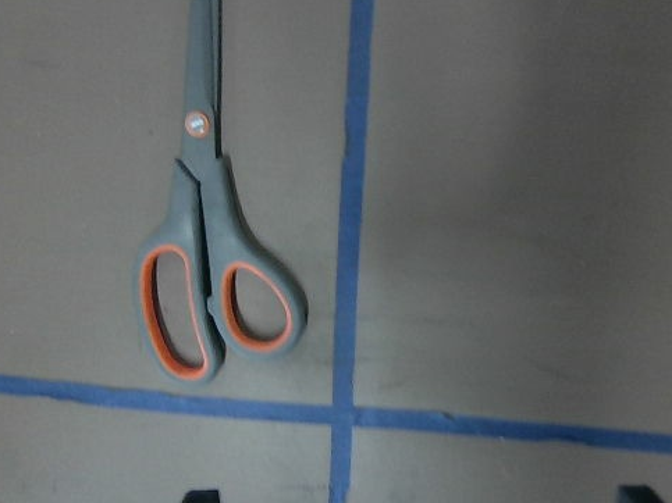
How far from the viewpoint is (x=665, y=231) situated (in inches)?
10.96

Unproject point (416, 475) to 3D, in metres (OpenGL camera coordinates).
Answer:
(0.040, -0.110, -0.311)

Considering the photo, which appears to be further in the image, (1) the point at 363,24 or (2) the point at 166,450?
(2) the point at 166,450

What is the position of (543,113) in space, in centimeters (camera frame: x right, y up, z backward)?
(9.0, 6.0, -27.7)

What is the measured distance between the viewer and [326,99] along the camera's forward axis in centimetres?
28.7

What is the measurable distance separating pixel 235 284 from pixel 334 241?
52mm

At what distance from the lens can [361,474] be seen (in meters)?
0.315

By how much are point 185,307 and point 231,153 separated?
0.254 feet

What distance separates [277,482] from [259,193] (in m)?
0.144

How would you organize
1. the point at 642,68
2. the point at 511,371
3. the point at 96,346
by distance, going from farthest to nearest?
1. the point at 96,346
2. the point at 511,371
3. the point at 642,68

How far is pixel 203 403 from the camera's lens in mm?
319

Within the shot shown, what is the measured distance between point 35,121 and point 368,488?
0.773 feet

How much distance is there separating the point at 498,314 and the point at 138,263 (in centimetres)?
17.0

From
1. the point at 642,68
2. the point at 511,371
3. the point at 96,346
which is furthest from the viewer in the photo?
the point at 96,346

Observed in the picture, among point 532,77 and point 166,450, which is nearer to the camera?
point 532,77

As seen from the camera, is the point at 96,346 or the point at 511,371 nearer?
the point at 511,371

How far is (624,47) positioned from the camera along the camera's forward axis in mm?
269

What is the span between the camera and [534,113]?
27.7cm

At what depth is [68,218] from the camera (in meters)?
0.312

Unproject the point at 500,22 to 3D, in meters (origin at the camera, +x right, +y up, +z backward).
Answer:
(0.070, 0.097, -0.273)

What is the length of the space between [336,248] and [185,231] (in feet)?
0.230

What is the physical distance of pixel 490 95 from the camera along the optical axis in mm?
279

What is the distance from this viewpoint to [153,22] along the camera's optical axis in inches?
11.47
